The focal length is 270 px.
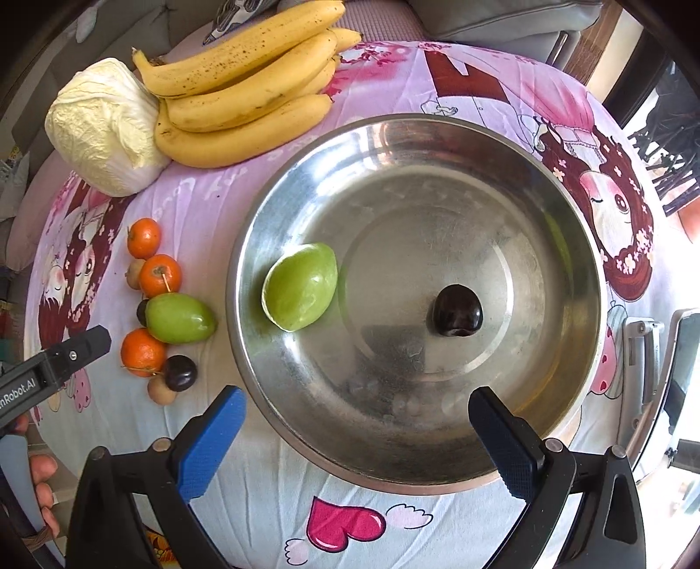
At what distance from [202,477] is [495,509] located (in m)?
0.180

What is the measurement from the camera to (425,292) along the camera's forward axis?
16.4cm

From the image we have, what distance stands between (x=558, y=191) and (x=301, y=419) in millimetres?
218

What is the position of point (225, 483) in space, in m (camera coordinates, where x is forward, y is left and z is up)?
(0.153, 0.097, -0.131)

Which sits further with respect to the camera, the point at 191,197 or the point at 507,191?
the point at 191,197

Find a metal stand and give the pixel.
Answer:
(643, 350)

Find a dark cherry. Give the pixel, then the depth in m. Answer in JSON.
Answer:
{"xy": [457, 315], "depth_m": 0.136}

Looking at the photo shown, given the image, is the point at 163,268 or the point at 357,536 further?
the point at 163,268

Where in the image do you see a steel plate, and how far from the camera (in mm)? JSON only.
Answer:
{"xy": [306, 174], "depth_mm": 159}

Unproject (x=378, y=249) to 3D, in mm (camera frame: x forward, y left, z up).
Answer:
(171, -15, 38)

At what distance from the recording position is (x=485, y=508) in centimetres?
12.8

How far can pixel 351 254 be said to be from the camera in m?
0.173

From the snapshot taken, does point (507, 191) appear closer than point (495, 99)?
Yes

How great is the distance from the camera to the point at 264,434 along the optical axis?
15.6 centimetres

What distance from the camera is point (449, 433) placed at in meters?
0.145

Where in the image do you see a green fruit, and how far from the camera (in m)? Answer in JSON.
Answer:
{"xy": [300, 287], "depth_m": 0.139}

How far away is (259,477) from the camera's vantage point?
5.94 inches

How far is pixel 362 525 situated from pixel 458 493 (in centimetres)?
6.7

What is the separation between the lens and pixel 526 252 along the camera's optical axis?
157 millimetres

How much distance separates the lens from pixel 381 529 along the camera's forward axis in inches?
5.29

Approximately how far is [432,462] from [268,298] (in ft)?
0.432
